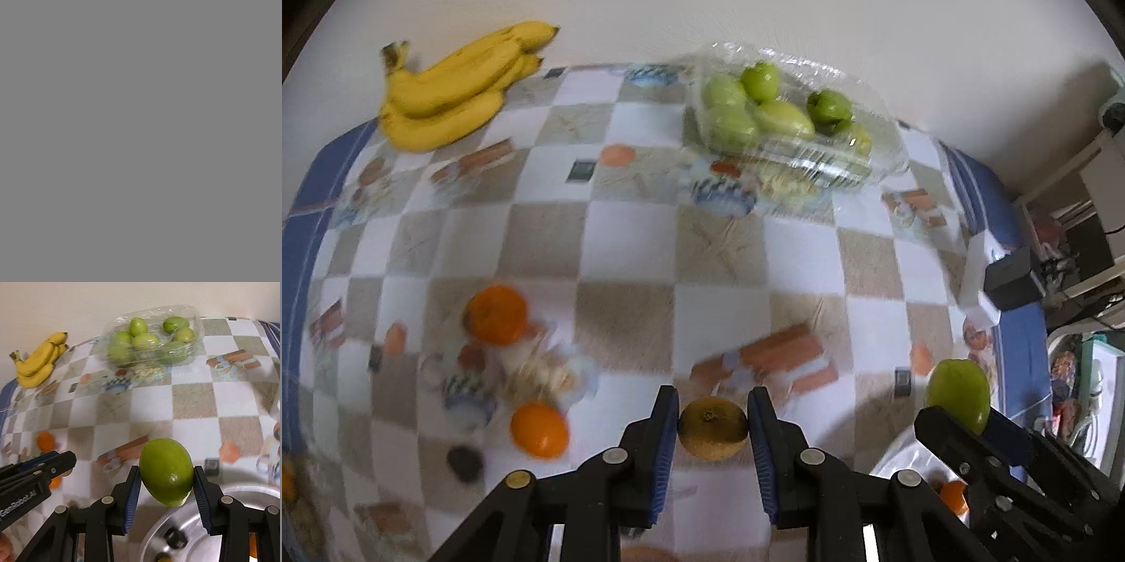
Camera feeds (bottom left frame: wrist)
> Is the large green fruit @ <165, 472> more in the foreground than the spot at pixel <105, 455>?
Yes
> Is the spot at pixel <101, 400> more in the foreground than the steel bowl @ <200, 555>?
No
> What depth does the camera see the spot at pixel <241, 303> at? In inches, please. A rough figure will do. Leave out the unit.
9
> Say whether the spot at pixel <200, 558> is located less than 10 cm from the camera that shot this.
No
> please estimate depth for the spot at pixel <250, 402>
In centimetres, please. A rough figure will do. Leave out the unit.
20
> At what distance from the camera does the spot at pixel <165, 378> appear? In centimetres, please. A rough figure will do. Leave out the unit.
26
